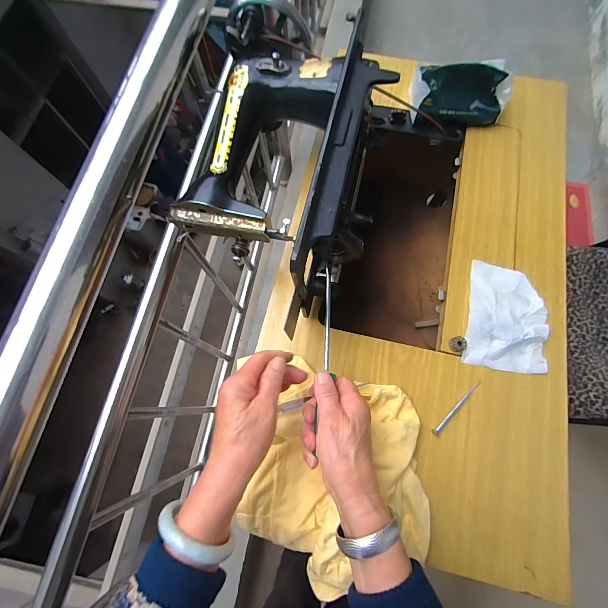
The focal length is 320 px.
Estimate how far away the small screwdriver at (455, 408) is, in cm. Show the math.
Edge pixels: (476, 383), (433, 434)
Physical span across the line of sight ≈ 8.9 cm
Span in the image = √((476 - 433)² + (434 - 383)²) = 67 px
Depth = focal length · physical span / span in the image = 320 · 8.9 / 67 = 42.5 cm
